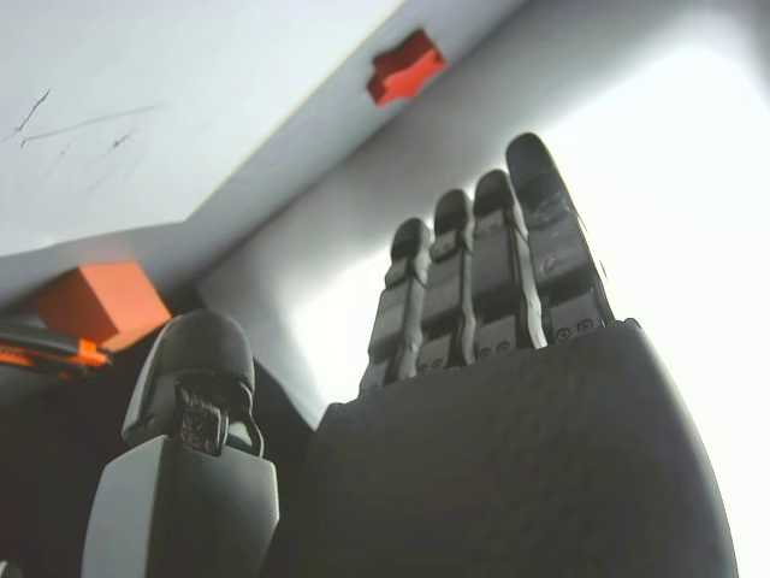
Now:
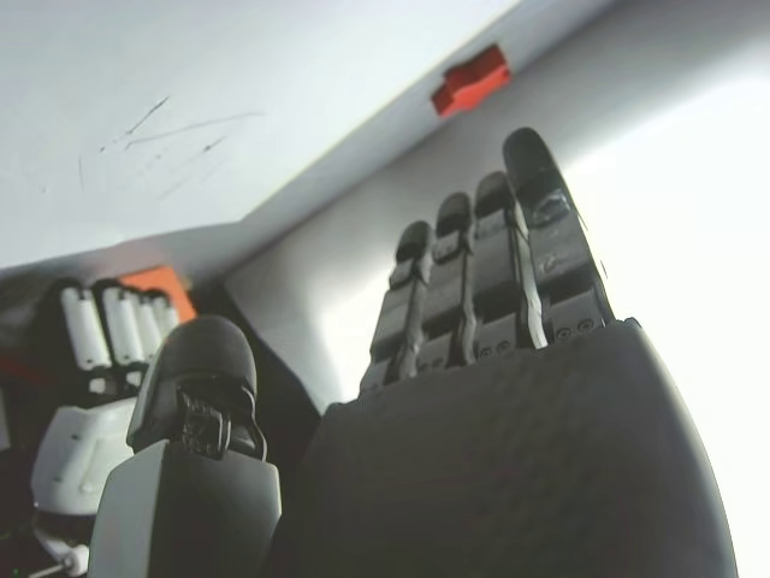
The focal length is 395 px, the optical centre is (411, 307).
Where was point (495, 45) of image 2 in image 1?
[420, 29]
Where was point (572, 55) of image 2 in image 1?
[512, 39]
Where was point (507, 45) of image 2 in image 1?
[434, 30]
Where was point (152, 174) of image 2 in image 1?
[63, 171]
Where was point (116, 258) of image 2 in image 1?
[60, 259]
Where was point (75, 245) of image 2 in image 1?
[3, 247]
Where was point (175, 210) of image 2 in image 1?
[105, 209]
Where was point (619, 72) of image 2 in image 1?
[559, 53]
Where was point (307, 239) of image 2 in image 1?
[272, 239]
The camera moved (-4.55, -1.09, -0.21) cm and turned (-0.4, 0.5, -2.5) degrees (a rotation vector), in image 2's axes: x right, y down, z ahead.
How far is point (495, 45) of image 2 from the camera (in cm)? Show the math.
In image 1: (420, 29)
Lens distortion: small
Corrected for the turn = (420, 29) rotated by (0.4, -0.5, 2.5) degrees = (429, 26)
Parallax in x = 429 - 495 = -66 px
Pixels from centre = 429 - 411 = 18 px
Depth = (focal length * move right - pixels from centre * move ahead) / parallax = (395 * (-4.55) - 18 * (-0.21)) / (-66) = (-1797.25 - (-3.78)) / (-66) = -1793.47 / (-66) = 27.2 cm
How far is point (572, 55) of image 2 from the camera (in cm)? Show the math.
In image 1: (512, 39)
Lens distortion: small
Corrected for the turn = (512, 39) rotated by (0.4, -0.5, 2.5) degrees = (520, 40)
Parallax in x = 520 - 572 = -52 px
Pixels from centre = 520 - 411 = 109 px
Depth = (focal length * move right - pixels from centre * move ahead) / parallax = (395 * (-4.55) - 109 * (-0.21)) / (-52) = (-1797.25 - (-22.89)) / (-52) = -1774.36 / (-52) = 34.1 cm
